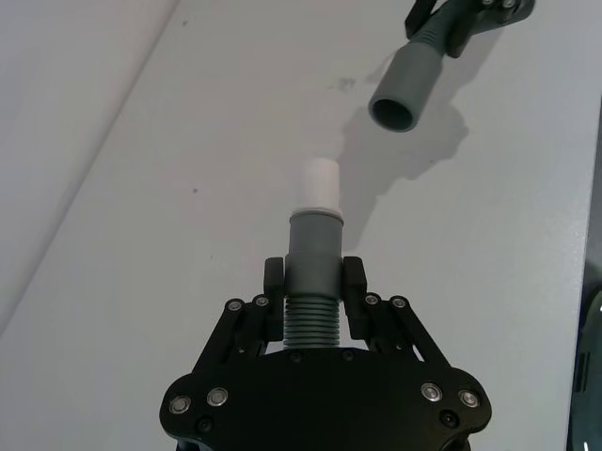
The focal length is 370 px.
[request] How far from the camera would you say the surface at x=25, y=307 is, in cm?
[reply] Roughly 36.3 cm
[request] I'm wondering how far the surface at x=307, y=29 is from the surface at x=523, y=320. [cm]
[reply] Roughly 39.7 cm
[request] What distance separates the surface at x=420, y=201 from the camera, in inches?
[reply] Roughly 12.1 in
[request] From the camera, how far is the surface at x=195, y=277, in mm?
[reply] Roughly 326 mm
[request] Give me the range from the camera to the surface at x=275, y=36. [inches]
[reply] Roughly 18.3 in
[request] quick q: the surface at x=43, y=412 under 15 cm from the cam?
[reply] No
